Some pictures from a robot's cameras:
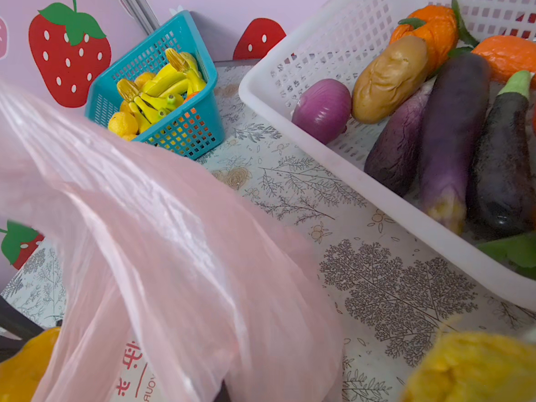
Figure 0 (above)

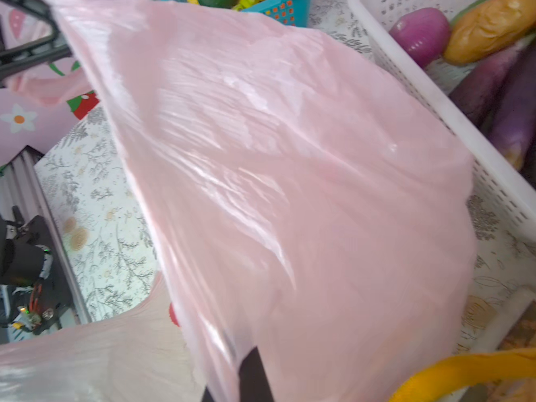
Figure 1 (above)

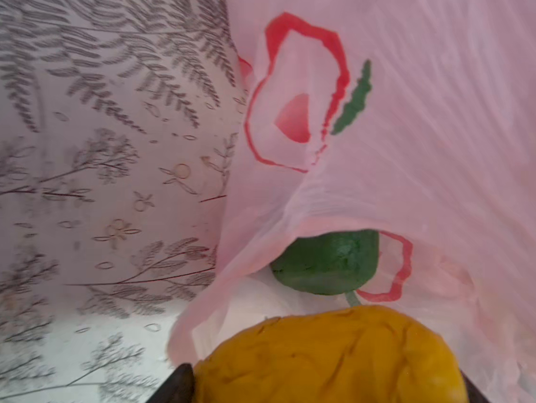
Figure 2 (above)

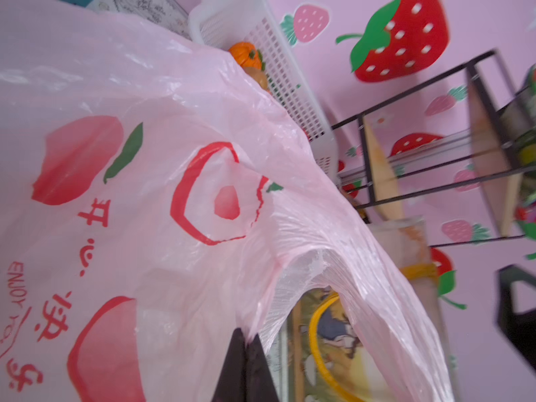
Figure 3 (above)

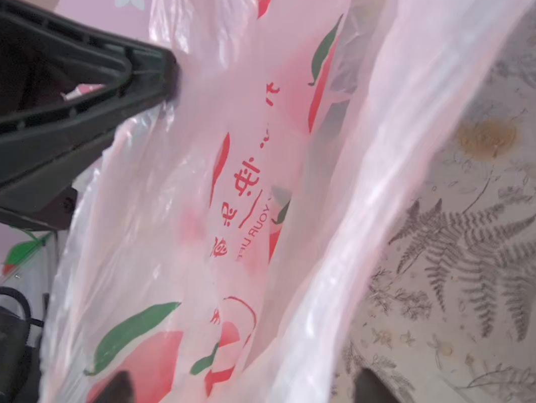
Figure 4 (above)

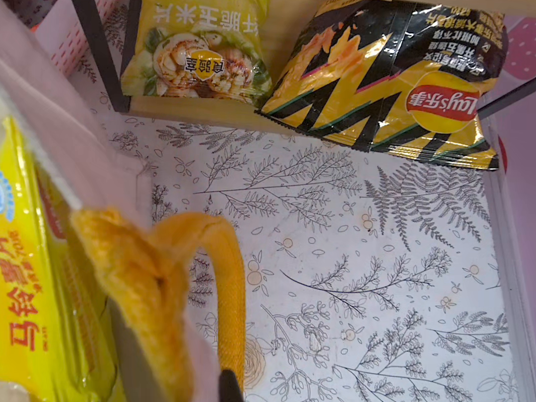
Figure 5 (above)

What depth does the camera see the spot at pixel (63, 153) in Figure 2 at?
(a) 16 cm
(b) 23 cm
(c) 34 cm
a
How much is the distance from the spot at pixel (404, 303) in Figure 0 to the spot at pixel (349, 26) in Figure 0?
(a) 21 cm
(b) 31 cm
b
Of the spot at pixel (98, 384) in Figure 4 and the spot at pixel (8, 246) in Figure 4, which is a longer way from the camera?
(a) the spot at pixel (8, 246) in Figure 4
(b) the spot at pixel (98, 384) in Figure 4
a
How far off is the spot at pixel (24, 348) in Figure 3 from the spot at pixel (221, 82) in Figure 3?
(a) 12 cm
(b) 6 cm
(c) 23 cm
c
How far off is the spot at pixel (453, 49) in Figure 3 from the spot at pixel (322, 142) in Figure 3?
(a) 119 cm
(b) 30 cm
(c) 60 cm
b
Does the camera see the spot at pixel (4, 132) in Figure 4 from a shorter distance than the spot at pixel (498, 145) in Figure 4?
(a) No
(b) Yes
b
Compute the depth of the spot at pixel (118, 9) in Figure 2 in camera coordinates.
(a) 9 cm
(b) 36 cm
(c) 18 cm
c
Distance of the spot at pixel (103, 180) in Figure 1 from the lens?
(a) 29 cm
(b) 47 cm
b
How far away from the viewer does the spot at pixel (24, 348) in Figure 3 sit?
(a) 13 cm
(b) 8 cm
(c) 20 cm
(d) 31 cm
a
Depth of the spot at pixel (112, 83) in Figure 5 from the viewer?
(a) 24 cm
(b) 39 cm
a
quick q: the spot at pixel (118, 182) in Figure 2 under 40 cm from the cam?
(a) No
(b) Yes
b
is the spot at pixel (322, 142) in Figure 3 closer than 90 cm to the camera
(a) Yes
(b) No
a
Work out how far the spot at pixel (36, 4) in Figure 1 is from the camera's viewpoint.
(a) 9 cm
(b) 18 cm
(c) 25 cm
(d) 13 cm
d
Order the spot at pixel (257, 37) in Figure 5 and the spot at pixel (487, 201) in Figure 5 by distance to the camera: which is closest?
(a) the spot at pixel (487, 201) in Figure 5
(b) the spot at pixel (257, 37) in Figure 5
b
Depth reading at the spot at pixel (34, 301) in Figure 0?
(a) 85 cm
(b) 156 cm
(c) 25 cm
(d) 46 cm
d
